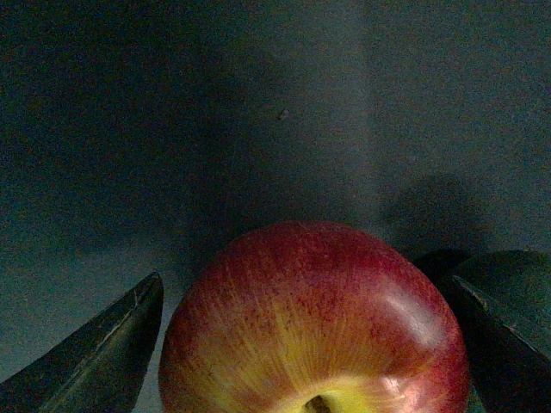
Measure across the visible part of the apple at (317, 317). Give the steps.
Physical size ≈ 6.7 cm
Edge pixels: (172, 317), (454, 317)
Apparent size = 454 - 172 = 282 px
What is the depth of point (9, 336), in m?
0.12
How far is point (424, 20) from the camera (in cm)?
13.7
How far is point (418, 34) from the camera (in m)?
0.14
